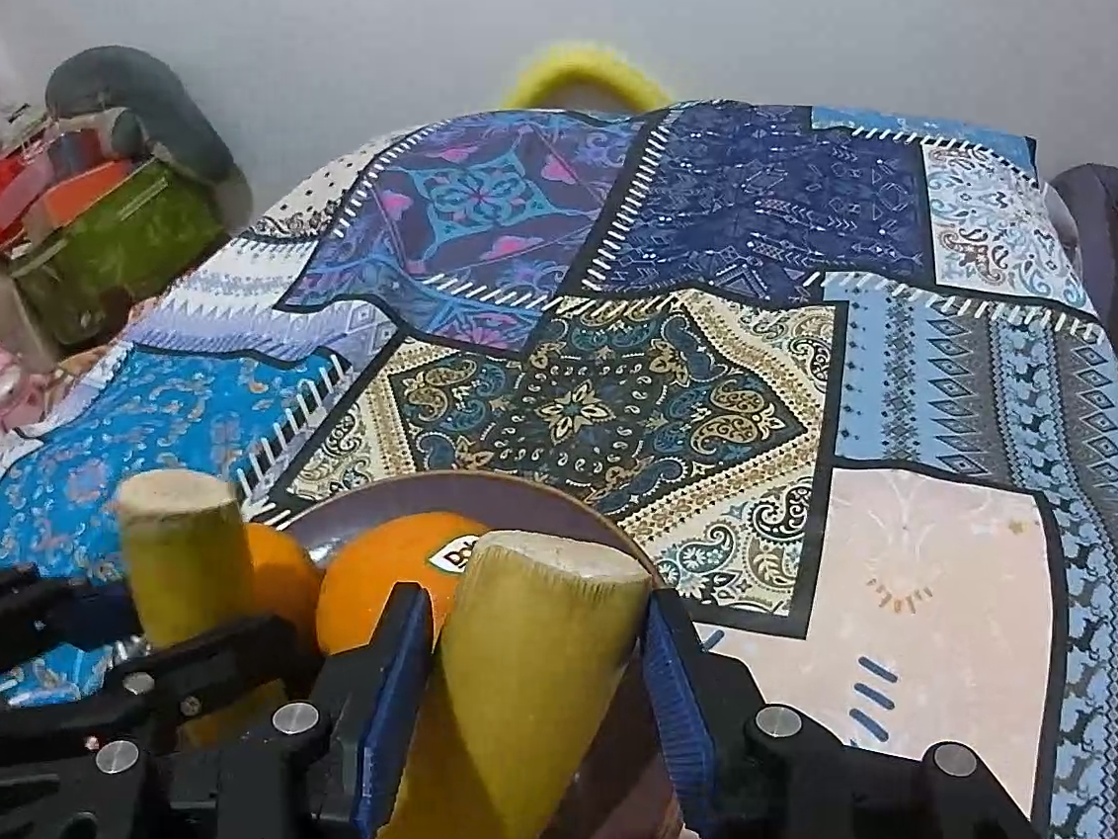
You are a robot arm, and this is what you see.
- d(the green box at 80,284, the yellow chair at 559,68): 1158 millimeters
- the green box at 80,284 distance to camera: 1095 millimeters
